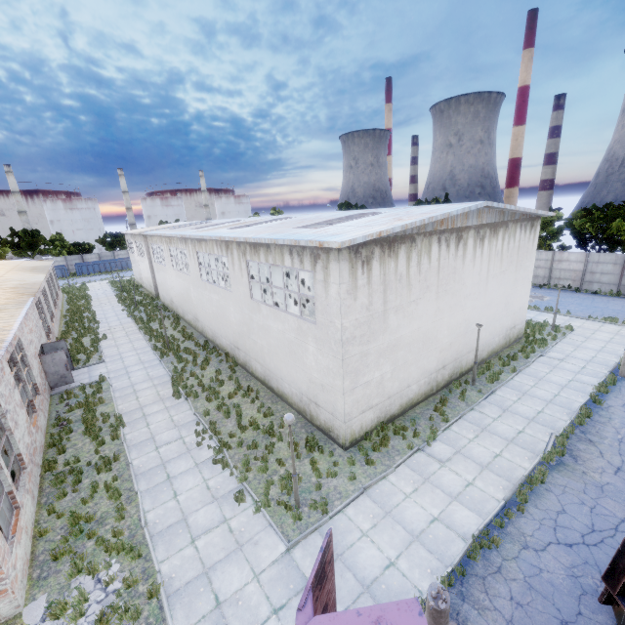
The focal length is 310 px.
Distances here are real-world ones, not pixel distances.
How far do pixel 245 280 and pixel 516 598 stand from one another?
14704 mm

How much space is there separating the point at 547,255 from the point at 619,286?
21.5 ft

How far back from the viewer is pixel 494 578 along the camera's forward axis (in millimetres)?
7809

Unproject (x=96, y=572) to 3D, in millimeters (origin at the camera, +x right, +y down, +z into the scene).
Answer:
(-5851, 7040, 8453)

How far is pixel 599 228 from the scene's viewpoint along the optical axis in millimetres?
32250

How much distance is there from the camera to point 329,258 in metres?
10.3

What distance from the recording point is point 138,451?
1297cm

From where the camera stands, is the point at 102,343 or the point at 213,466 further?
the point at 102,343

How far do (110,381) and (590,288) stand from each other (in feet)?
138

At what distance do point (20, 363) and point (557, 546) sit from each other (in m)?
20.4

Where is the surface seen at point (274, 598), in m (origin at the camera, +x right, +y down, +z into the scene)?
(-0.93, 7.03, 7.70)

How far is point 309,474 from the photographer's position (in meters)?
11.3

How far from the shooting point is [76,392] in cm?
1803

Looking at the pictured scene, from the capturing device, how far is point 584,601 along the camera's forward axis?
7.27 m

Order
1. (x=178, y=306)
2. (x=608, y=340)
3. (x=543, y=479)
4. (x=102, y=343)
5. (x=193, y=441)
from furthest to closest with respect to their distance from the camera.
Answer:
1. (x=178, y=306)
2. (x=102, y=343)
3. (x=608, y=340)
4. (x=193, y=441)
5. (x=543, y=479)

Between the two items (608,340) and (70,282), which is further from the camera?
(70,282)

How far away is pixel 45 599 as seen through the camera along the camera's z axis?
796cm

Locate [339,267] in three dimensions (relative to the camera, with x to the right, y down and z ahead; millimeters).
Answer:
(867, -1467, 10094)

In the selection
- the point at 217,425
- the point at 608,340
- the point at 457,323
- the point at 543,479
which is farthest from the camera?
the point at 608,340

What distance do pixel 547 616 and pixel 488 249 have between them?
13862 millimetres

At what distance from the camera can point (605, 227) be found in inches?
1264

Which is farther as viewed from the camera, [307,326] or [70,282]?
[70,282]

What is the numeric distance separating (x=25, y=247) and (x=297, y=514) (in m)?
79.5
